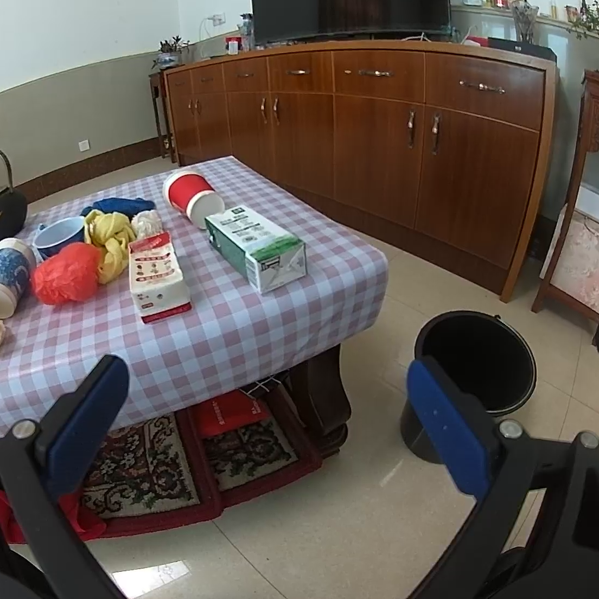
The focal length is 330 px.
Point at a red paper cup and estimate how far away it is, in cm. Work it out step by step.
Location: (188, 191)
Edges: (179, 210), (207, 182)
Span in the image = sqrt((207 - 179)^2 + (210 - 182)^2) = 40 px
Physical span ≈ 5.5 cm
Distance from the camera = focal length * physical span / span in the image = 330 * 5.5 / 40 = 45.4 cm
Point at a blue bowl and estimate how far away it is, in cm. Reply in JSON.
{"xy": [49, 235], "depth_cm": 39.7}
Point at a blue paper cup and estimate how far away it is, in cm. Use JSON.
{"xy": [4, 286], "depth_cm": 29.4}
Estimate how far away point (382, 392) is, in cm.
69.4
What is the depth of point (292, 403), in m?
0.596
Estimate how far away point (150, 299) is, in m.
0.279
